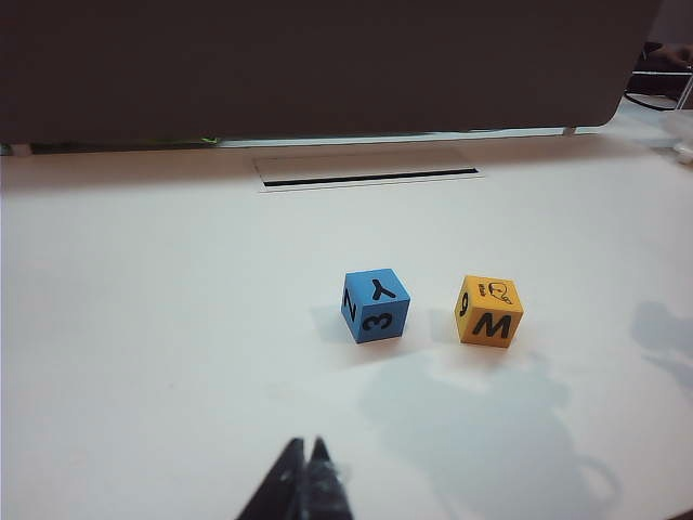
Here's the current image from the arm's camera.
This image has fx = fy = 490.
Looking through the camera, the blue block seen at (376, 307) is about 0.461 m away.
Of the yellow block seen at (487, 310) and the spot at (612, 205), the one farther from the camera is the spot at (612, 205).
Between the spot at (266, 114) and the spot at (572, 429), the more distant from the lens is the spot at (266, 114).
